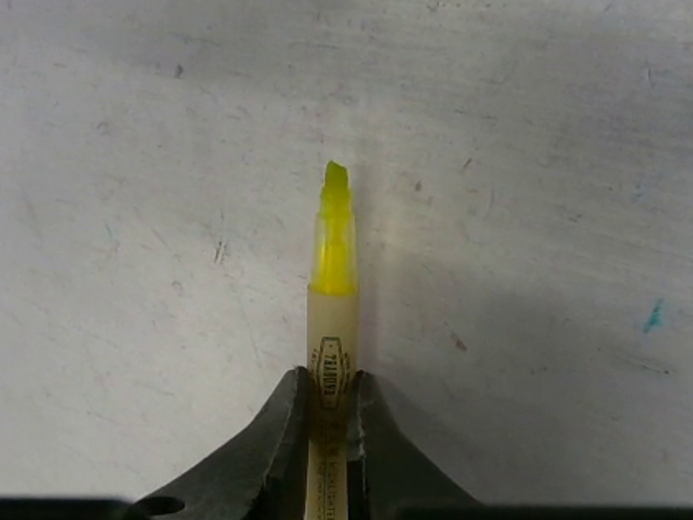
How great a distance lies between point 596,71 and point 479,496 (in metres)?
0.091

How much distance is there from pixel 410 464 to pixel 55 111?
0.153m

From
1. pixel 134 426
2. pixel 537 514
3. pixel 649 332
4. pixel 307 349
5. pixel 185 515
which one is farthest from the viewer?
pixel 134 426

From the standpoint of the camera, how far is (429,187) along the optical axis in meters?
0.135

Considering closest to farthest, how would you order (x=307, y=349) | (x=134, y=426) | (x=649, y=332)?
(x=649, y=332) < (x=307, y=349) < (x=134, y=426)

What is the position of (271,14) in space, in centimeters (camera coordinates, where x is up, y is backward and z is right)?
(5.4, -14.7, -1.6)

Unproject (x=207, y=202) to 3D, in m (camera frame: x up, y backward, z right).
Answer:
(0.014, -0.167, -0.035)

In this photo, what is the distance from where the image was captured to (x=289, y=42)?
0.146 metres

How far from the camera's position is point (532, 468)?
0.440 feet

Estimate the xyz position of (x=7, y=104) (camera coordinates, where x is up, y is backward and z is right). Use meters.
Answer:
(0.046, -0.200, -0.102)

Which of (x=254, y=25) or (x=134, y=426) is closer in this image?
(x=254, y=25)

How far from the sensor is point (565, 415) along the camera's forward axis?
0.129 meters

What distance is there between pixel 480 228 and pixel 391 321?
30 mm

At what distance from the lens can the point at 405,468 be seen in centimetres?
8.9

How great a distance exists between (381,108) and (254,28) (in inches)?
1.45

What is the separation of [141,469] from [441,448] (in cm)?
10.7

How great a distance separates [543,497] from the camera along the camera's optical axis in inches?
5.27

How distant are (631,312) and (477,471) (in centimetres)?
5.0

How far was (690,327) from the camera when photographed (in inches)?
4.49

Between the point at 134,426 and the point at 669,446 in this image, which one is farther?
the point at 134,426

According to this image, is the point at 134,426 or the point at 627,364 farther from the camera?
the point at 134,426

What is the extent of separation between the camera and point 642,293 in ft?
0.385

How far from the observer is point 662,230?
11.4 cm
